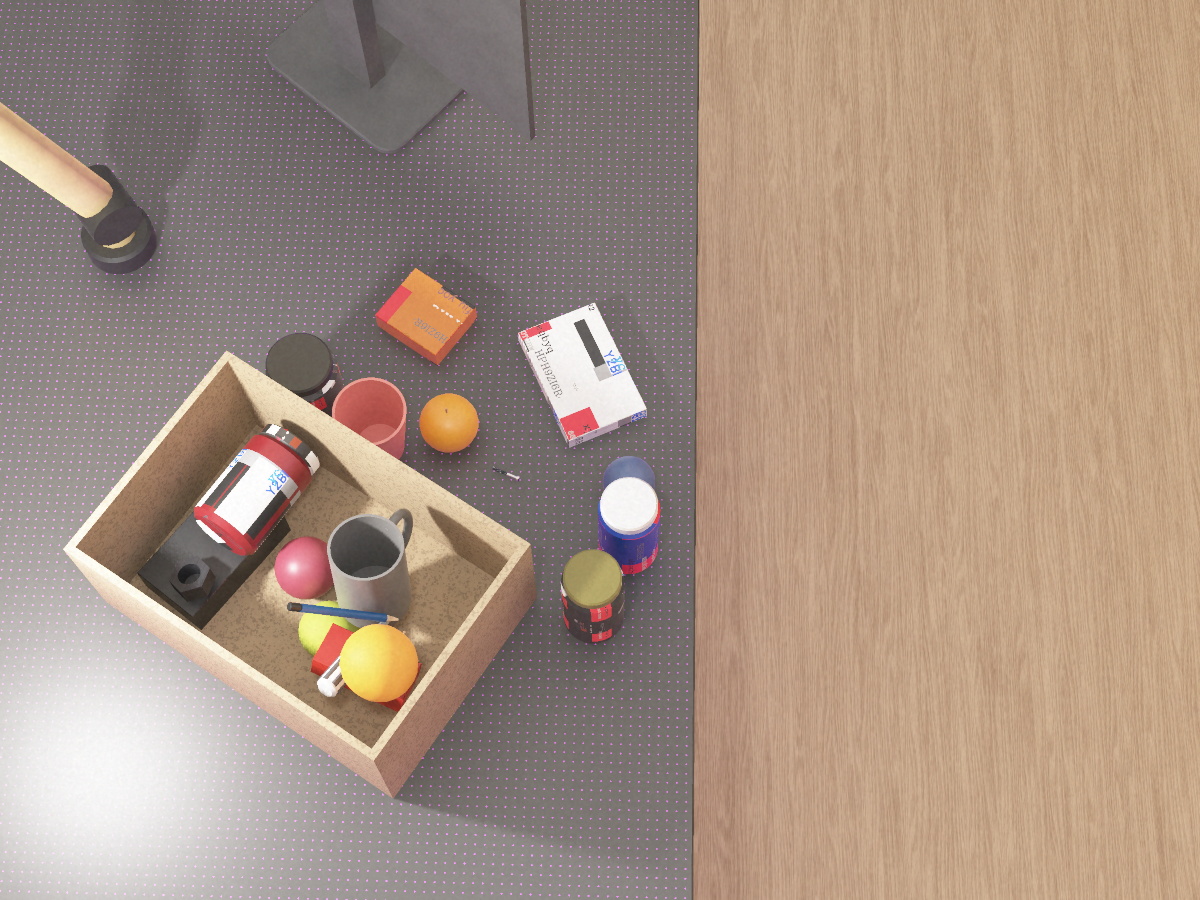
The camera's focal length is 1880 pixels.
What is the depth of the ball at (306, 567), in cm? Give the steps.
Physical span ≈ 5.7 cm
Edges: (275, 573), (329, 564)
Span in pixels = √((329 − 275)² + (573 − 564)²) = 55 px
Distance from the camera = focal length × physical span / span in pixels = 1880 × 5.7 / 55 = 194.8 cm
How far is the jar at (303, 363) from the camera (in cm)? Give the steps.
Physical span ≈ 8.6 cm
Edges: (274, 345), (342, 388)
Span in pixels = √((342 − 274)² + (388 − 345)²) = 80 px
Distance from the camera = focal length × physical span / span in pixels = 1880 × 8.6 / 80 = 202.1 cm
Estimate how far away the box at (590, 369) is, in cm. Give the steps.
Physical span ≈ 9.5 cm
Edges: (543, 392), (620, 356)
Span in pixels = √((620 − 543)² + (392 − 356)²) = 85 px
Distance from the camera = focal length × physical span / span in pixels = 1880 × 9.5 / 85 = 210.1 cm
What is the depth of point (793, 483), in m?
2.79
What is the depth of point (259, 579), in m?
2.01
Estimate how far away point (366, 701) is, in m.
1.96
